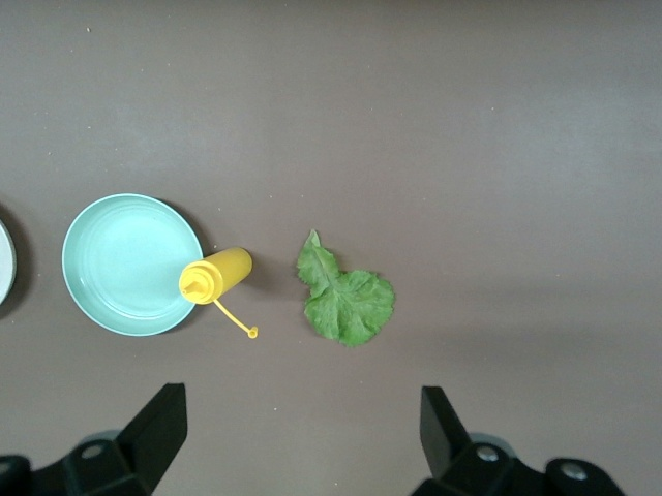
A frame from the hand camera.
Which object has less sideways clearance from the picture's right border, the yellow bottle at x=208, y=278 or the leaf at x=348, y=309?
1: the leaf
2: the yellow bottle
1: the leaf
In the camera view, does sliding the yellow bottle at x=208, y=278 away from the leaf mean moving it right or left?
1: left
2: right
1: left
